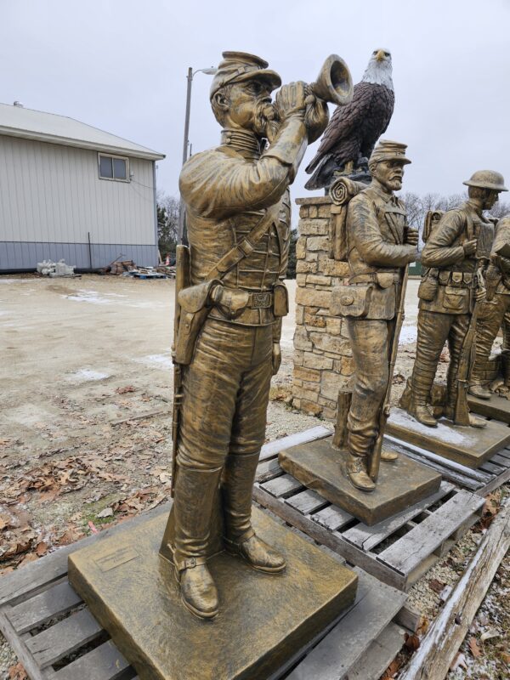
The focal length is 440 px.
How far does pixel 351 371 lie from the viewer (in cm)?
505

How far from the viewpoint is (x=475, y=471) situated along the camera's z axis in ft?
13.0

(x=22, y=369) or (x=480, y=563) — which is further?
(x=22, y=369)

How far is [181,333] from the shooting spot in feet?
6.78

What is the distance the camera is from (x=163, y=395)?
236 inches

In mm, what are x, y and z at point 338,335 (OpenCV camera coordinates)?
(956, -53, 5062)

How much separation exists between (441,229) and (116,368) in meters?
5.19

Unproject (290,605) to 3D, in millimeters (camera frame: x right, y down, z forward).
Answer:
(174, 1313, 2191)

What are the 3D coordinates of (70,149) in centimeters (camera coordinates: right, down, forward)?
(-724, -751, 1745)

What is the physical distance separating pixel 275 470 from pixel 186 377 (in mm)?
1949

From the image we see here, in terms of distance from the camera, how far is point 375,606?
8.03 ft

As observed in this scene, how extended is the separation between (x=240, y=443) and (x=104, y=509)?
180 cm

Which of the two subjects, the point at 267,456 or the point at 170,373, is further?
the point at 170,373

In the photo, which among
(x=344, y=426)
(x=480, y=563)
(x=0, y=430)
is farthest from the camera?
(x=0, y=430)

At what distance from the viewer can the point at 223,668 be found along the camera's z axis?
1.85 m

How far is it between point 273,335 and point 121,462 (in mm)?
2651

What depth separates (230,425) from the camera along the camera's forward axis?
217 cm

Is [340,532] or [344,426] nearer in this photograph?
[340,532]

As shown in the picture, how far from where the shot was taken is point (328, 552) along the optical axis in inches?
118

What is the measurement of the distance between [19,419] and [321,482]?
12.0ft

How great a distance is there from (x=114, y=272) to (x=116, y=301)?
18.4 feet

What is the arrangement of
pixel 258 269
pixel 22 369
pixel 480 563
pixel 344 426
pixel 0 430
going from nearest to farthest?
pixel 258 269, pixel 480 563, pixel 344 426, pixel 0 430, pixel 22 369

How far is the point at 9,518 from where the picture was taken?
3344 mm
